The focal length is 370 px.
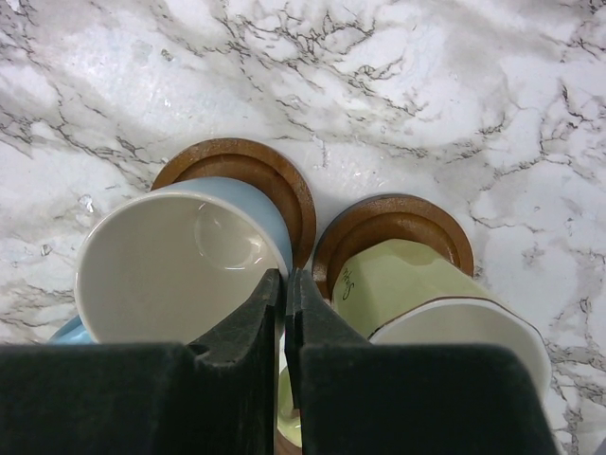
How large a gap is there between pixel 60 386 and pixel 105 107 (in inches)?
9.44

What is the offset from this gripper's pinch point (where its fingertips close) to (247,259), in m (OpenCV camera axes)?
(-0.031, 0.001, 0.095)

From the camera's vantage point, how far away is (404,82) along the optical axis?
0.232 m

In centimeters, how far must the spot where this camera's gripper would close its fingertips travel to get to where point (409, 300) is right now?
4.8

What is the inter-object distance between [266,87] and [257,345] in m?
0.191

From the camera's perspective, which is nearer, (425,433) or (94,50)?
(425,433)

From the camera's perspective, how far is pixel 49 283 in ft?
0.840

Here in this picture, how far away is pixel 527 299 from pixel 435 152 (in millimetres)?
132

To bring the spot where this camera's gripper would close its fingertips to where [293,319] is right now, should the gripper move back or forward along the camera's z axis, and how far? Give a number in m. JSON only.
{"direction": "back", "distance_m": 0.057}

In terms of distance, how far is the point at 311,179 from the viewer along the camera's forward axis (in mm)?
245

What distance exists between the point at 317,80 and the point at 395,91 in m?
0.049

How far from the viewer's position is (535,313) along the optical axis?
0.901 feet

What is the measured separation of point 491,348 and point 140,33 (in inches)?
9.96

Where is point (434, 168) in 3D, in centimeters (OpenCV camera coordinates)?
(8.5, -4.0, 24.6)

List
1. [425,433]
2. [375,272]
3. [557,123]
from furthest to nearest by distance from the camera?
[557,123]
[375,272]
[425,433]

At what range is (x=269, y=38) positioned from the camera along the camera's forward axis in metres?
0.223

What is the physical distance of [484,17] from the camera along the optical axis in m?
0.225

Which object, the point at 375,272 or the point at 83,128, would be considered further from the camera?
the point at 83,128

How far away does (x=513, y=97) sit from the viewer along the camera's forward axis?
0.775ft

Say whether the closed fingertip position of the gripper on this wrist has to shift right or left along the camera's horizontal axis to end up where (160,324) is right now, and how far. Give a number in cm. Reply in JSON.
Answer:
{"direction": "left", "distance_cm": 6.1}

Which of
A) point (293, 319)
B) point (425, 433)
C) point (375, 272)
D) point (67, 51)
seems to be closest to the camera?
point (425, 433)

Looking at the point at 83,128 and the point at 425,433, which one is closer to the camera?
the point at 425,433

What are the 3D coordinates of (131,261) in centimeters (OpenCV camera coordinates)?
(-7.8, 1.4, 16.6)

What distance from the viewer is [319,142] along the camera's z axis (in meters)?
0.239

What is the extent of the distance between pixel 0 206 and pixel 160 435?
28.3 centimetres

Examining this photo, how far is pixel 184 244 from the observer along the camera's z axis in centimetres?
22.4

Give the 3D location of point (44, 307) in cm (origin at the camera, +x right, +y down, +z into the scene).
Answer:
(-18.3, 5.5, 26.0)
